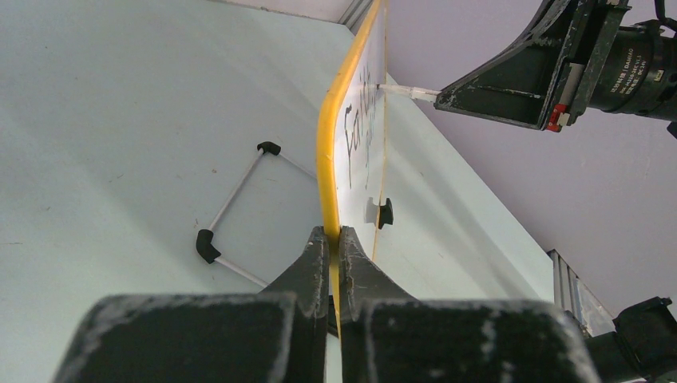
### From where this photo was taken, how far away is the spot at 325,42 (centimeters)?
66.5

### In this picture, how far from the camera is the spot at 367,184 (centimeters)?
24.1

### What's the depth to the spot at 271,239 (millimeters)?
301

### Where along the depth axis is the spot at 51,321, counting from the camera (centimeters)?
17.9

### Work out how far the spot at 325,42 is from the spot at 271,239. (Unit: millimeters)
493

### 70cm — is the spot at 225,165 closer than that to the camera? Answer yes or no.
Yes.

